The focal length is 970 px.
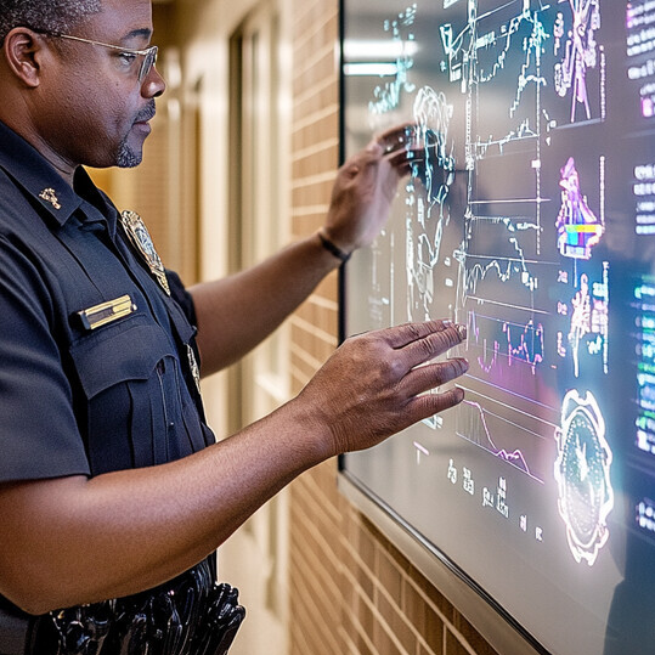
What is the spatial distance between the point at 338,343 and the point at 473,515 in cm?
82

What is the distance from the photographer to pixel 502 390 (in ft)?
4.09

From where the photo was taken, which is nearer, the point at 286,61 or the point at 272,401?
the point at 286,61

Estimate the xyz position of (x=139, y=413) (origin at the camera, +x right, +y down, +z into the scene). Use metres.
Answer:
(-0.25, 0.12, 1.31)

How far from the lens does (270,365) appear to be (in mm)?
4259

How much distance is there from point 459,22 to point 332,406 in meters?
0.60

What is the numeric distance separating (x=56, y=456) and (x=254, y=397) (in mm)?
3437

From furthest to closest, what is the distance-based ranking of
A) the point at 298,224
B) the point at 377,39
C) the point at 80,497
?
the point at 298,224, the point at 377,39, the point at 80,497

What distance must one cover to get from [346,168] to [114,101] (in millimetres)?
545

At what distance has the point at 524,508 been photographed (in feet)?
3.90

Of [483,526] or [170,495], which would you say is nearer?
[170,495]

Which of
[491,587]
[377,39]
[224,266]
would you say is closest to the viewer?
[491,587]

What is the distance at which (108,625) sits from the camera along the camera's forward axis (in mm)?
1304

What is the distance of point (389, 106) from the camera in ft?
5.67

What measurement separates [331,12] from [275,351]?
2.03 metres

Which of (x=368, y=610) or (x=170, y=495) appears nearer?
(x=170, y=495)

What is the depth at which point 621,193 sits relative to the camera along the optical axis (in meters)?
0.93

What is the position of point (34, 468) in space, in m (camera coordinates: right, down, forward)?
(-0.32, 0.15, 1.06)

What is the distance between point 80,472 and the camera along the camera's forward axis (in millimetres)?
1096

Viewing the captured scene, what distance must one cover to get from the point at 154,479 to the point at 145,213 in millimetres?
6714

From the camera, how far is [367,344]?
3.75 feet

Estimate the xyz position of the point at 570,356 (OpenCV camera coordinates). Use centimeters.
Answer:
(26, 3, 105)

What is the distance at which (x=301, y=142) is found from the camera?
2.68m
